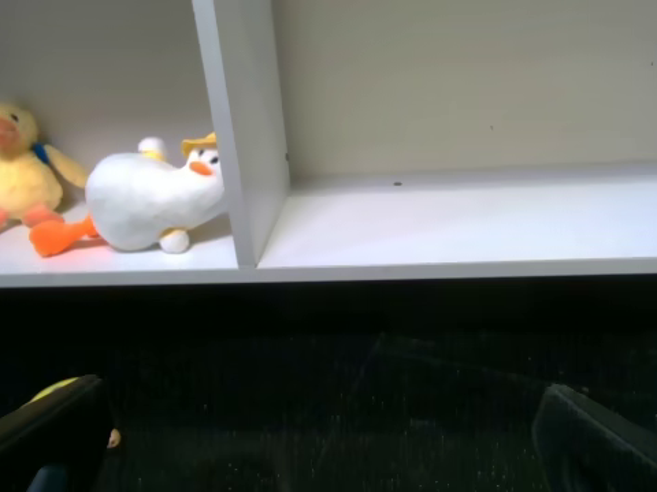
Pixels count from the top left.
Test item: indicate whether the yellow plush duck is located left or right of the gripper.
Left.

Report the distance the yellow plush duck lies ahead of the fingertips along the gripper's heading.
0.321 m.

